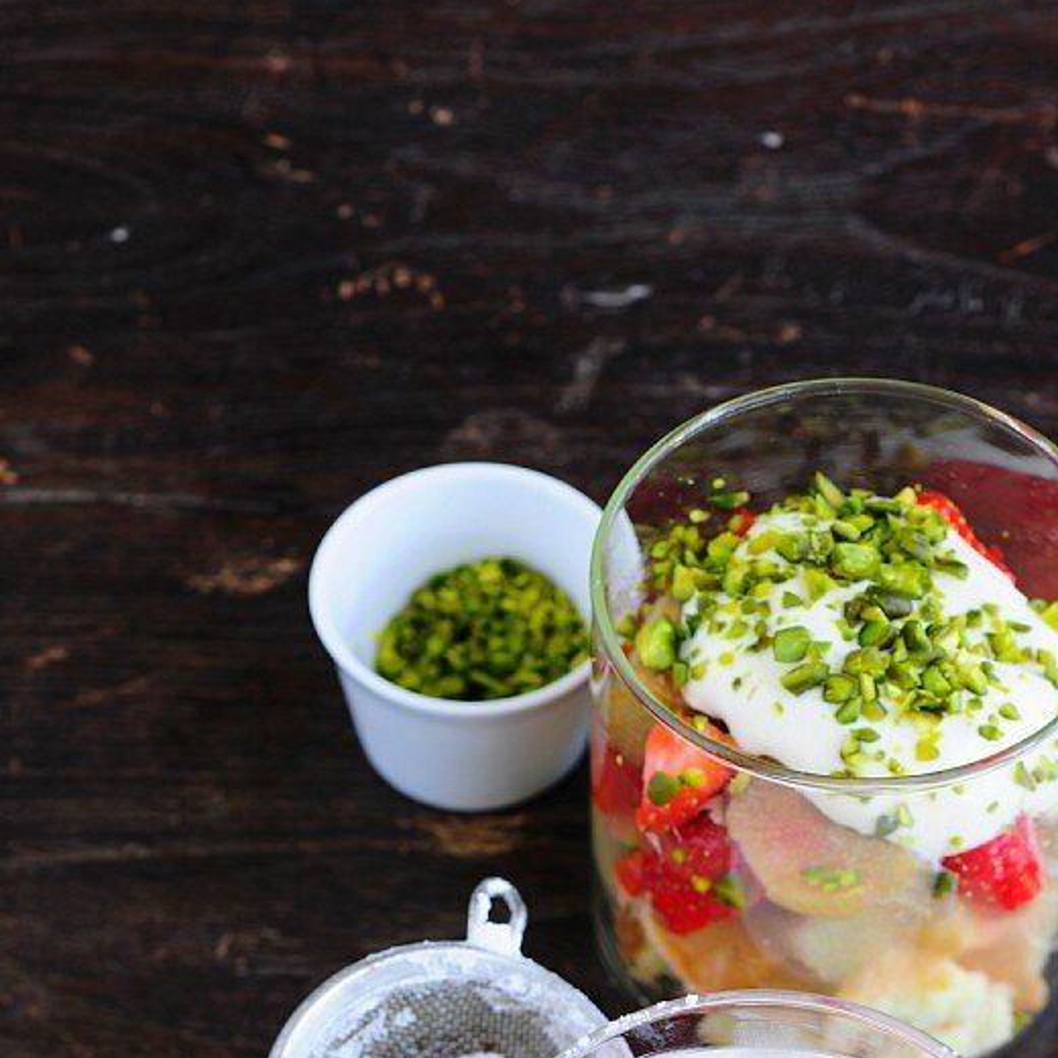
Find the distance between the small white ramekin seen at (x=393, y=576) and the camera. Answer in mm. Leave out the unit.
677
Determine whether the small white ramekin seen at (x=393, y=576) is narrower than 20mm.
No.
